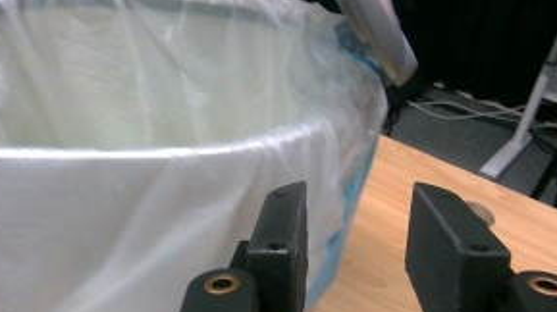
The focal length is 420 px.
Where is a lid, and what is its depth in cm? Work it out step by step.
Pixel: (384, 35)
Opposite edges: (355, 29), (392, 8)
Span in the image = √((392 − 355)² + (29 − 8)²) = 43 px
Actual span ≈ 1.4 cm
Depth = focal length × actual span / span in the image = 420 × 1.4 / 43 = 13.7 cm
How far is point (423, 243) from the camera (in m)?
0.10
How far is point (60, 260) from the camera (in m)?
0.13
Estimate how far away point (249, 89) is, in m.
0.27
